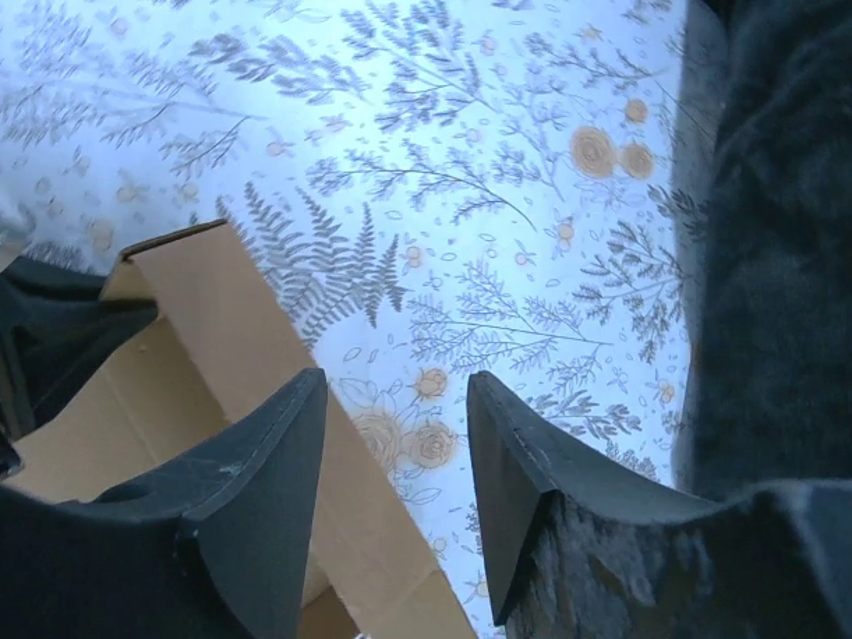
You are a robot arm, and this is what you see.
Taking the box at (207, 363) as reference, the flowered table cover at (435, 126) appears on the right side in the photo.
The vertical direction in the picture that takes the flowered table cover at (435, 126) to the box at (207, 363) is down.
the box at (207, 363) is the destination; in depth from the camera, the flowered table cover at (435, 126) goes closer
